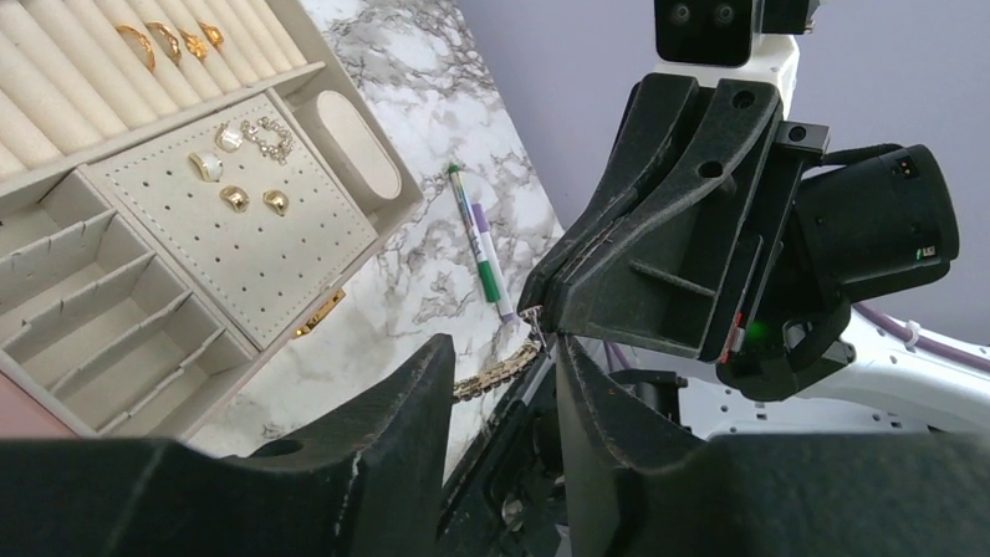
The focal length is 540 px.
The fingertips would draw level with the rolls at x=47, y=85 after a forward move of 10.8 centimeters.
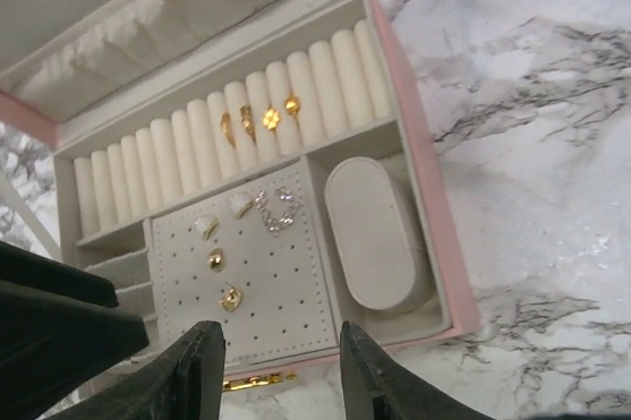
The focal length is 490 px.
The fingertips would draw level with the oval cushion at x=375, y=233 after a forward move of 7.2 centimeters.
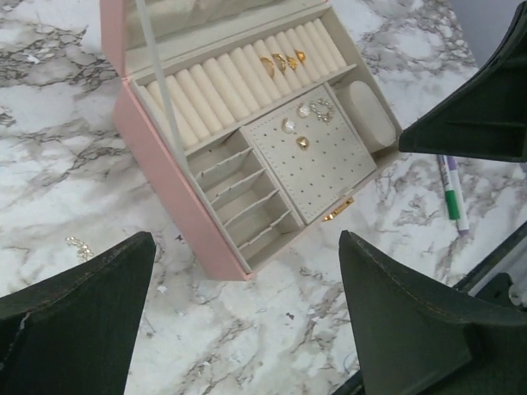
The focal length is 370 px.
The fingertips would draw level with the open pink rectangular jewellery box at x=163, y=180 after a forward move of 12.2 centimeters.
